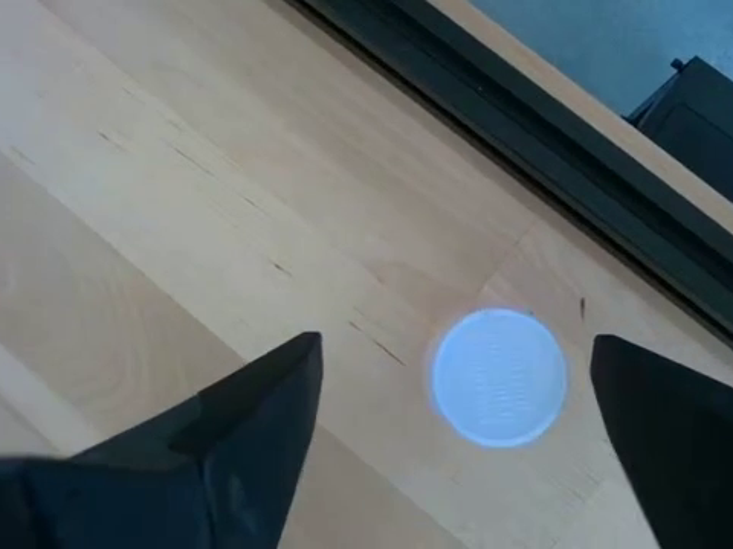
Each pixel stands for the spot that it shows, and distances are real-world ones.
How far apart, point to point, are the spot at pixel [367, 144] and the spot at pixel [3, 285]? 13cm
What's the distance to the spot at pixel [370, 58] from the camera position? 16cm
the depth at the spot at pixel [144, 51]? 17cm
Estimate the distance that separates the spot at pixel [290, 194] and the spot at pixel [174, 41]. 7cm
